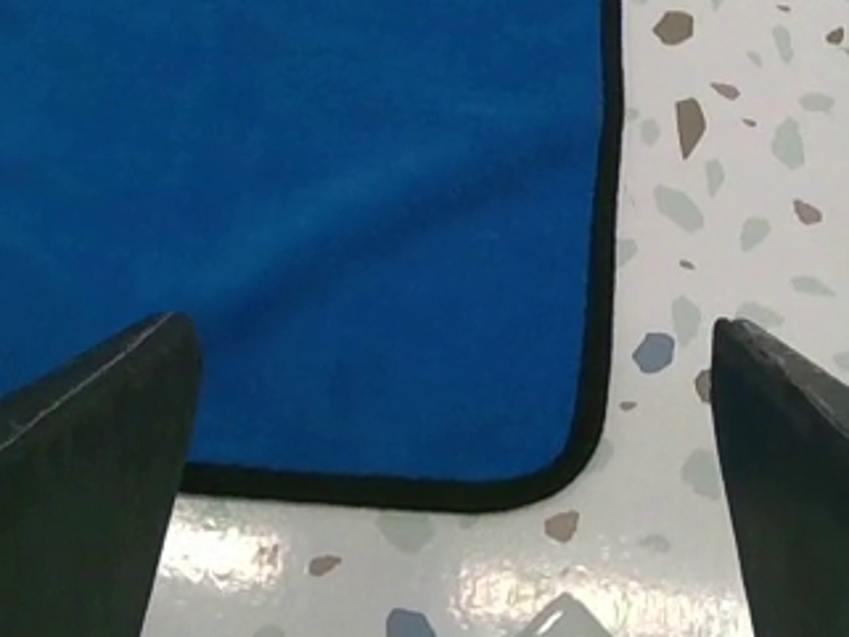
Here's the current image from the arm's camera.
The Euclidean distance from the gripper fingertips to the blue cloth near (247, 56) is 24.0 cm.
